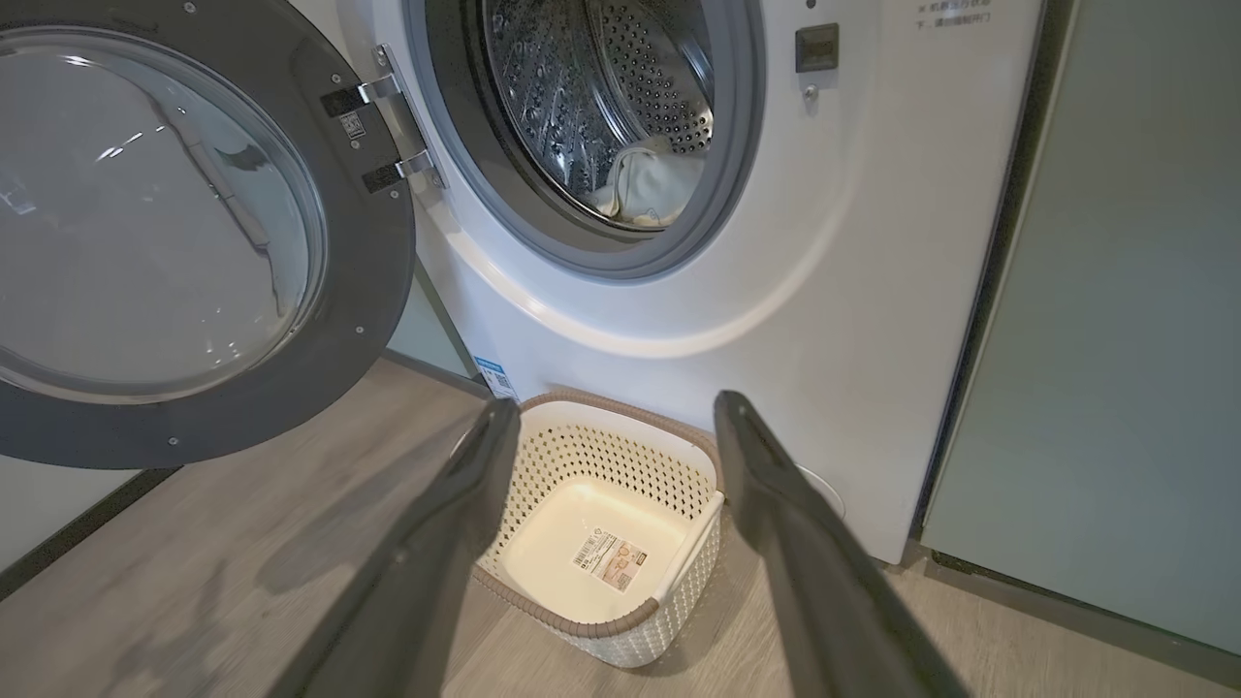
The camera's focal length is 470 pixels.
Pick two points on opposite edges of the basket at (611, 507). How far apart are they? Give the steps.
True size ≈ 24.3 cm
Edge pixels: (572, 642), (640, 410)
Size in pixels = √((640 − 572)² + (642 − 410)²) = 242 px
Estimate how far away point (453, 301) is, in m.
0.66
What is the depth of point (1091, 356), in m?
0.25
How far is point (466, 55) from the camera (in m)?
0.44
